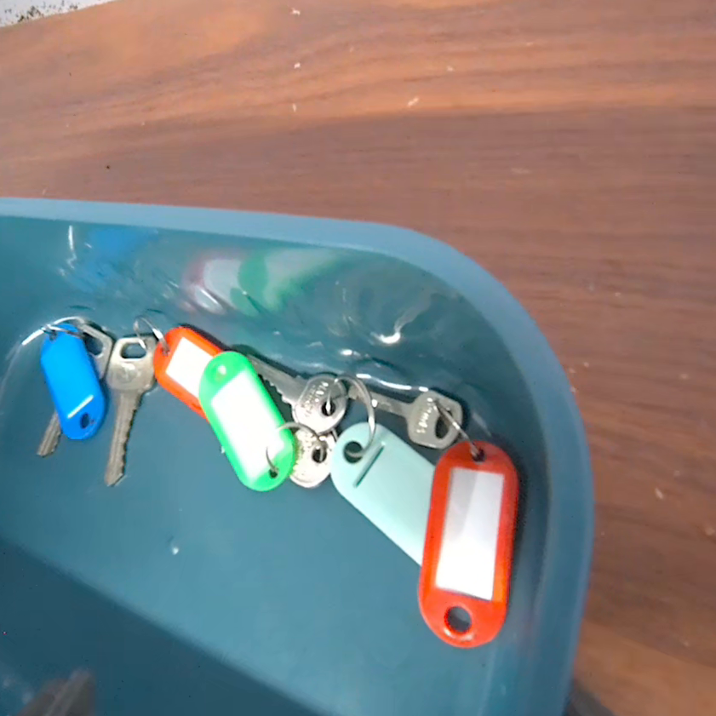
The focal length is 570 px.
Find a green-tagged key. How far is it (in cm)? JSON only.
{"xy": [235, 400], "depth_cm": 18.3}
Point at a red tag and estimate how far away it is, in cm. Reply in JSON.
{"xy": [473, 485], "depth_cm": 14.5}
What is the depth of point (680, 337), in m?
0.14
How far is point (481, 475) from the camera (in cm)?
14.5
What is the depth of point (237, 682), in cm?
17.2
